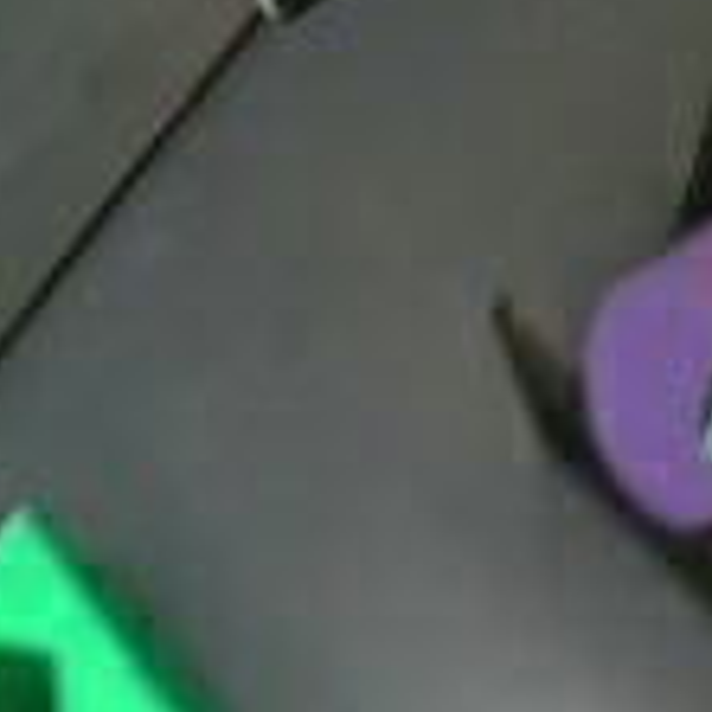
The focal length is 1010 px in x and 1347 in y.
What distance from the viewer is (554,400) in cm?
28.4

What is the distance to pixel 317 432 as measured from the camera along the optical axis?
37.8 cm

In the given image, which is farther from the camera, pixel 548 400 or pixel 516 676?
pixel 516 676

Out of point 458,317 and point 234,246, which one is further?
point 234,246

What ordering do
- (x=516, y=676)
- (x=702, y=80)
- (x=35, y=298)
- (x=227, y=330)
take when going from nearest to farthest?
(x=516, y=676), (x=702, y=80), (x=227, y=330), (x=35, y=298)

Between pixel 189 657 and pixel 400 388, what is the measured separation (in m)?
0.105

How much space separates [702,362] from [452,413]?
13.8 cm

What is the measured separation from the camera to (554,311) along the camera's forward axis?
0.359 m

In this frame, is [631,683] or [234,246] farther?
[234,246]

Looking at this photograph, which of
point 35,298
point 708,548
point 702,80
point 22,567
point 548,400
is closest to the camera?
point 708,548

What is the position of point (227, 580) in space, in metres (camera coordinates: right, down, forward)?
(-0.046, 0.061, 0.370)

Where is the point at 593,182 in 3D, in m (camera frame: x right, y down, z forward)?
(0.089, -0.049, 0.372)

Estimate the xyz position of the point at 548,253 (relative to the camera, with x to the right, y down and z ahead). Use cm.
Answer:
(7.2, -2.8, 36.8)

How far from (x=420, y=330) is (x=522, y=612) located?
0.092 m

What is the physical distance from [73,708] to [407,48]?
23.7 cm

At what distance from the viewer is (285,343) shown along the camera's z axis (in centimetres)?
39.7

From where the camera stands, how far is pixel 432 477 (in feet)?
1.164

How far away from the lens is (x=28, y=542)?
345 mm

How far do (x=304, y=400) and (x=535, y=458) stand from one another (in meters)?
0.092

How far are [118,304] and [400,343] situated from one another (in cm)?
13.0

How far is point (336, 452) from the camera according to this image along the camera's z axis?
0.372 m

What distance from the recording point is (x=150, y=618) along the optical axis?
376 millimetres

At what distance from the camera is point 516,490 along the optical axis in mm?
342
